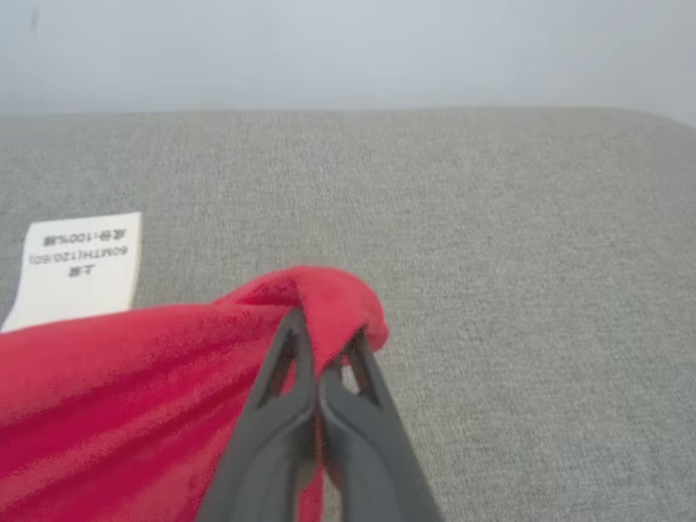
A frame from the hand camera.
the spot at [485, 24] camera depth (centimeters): 50
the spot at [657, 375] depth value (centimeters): 22
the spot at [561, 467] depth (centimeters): 19
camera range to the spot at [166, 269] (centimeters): 24
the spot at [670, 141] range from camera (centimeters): 37
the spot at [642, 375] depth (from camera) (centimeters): 22
